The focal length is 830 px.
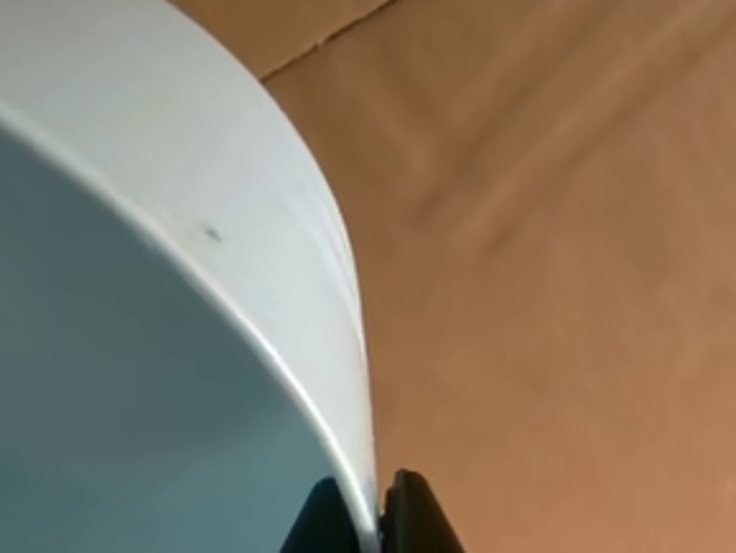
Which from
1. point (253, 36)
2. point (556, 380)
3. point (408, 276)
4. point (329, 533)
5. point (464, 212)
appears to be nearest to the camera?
point (329, 533)

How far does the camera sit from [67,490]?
154 millimetres

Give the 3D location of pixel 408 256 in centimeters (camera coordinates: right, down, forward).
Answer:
(1.6, -0.8, 32.9)

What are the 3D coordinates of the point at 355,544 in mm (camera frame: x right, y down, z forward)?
(-1, 25, 80)

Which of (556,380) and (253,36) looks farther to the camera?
(556,380)

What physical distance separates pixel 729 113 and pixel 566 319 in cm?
11.0

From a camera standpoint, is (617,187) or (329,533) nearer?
(329,533)

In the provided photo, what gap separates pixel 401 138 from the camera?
0.291 m

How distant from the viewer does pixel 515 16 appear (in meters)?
0.257

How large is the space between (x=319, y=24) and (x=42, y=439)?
162 millimetres

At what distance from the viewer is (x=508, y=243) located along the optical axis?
12.68 inches

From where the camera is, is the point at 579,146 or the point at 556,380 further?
the point at 556,380

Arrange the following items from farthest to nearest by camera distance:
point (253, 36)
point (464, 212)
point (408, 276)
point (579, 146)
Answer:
point (408, 276)
point (464, 212)
point (579, 146)
point (253, 36)

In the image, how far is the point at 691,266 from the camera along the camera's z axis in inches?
12.71

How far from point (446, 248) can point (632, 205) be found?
71mm

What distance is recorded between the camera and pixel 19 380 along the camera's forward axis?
152 millimetres

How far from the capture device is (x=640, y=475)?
42.2 cm

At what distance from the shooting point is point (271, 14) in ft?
0.855

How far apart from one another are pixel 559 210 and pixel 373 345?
104 mm

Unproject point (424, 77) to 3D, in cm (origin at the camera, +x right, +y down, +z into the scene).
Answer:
(1.9, -6.6, 27.4)

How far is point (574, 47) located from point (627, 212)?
2.88 inches

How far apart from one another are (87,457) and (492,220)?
19.7 cm

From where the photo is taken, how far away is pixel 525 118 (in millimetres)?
282
